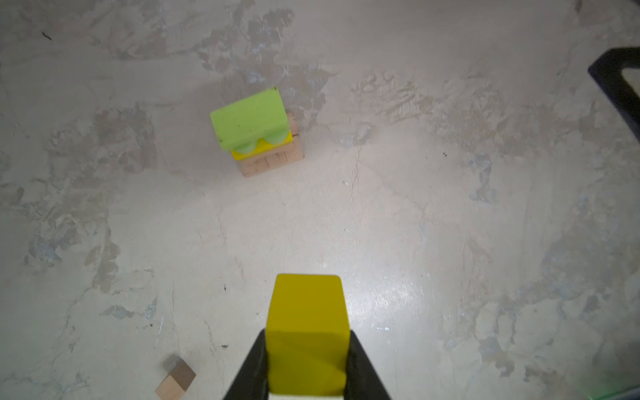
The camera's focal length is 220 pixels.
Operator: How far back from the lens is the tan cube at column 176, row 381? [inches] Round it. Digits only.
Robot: 10
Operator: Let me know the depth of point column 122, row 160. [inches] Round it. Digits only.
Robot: 11
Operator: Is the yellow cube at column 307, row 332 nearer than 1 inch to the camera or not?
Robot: No.
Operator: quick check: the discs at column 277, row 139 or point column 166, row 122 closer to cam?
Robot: discs at column 277, row 139
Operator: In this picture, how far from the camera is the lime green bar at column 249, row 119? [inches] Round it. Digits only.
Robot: 7
